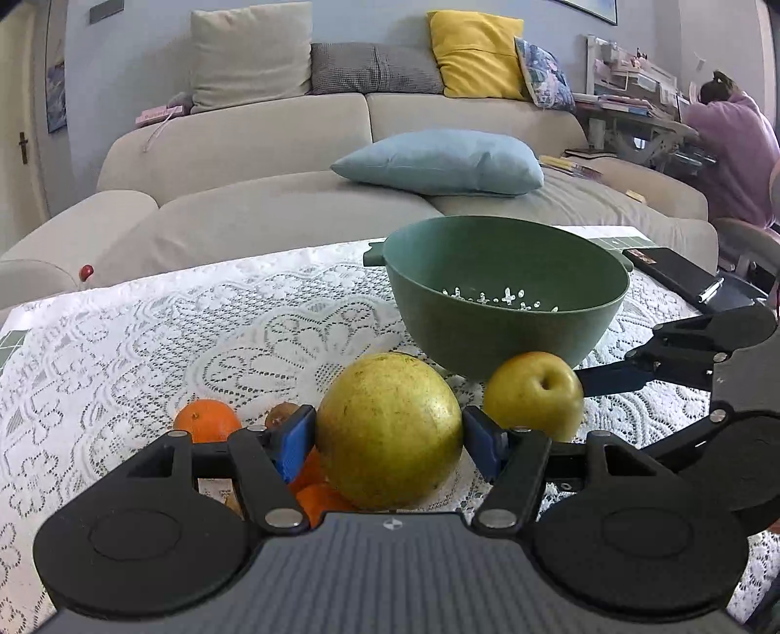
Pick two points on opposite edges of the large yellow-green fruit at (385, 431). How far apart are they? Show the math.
Actual size: about 5.6 cm
Opposite edges: (316, 436), (461, 426)
Size in pixels = sqrt((461 - 316)^2 + (436 - 426)^2) = 145 px
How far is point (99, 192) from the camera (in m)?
0.832
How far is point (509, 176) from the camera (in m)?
0.663
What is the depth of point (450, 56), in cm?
109.6
